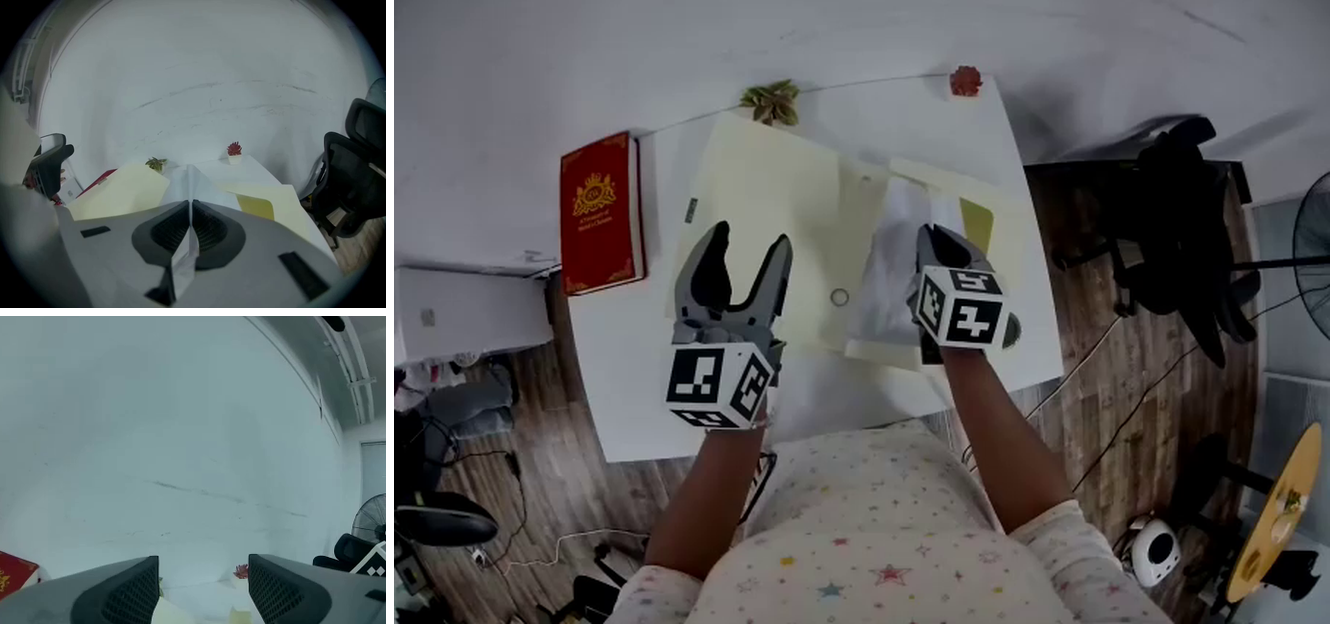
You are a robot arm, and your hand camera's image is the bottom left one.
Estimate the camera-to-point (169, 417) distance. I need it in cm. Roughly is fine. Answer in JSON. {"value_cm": 40}
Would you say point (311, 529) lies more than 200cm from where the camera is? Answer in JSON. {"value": false}
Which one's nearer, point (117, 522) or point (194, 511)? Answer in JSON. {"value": "point (117, 522)"}
